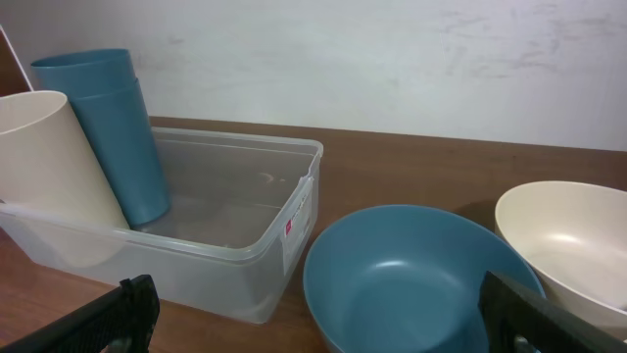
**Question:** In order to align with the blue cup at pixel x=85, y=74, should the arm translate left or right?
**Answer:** Left, I think.

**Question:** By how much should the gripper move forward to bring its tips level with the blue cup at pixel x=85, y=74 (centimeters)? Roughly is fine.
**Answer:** Something like 24 cm.

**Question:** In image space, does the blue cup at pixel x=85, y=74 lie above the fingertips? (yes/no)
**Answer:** Yes.

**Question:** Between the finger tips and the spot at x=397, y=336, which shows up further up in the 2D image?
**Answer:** The finger tips are further up in the 2D image.

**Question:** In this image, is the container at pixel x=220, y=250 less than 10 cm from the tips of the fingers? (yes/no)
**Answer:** no

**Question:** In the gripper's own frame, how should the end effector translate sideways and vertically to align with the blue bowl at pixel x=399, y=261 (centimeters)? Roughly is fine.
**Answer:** You'd move 9 cm to the right and 14 cm down.

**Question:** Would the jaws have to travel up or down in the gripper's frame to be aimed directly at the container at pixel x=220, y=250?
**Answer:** For pointing at the container at pixel x=220, y=250, the required vertical shift in the gripper frame is down.

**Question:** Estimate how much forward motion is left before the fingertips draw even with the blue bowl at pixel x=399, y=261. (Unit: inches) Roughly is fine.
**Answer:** 7 in along the approach axis.

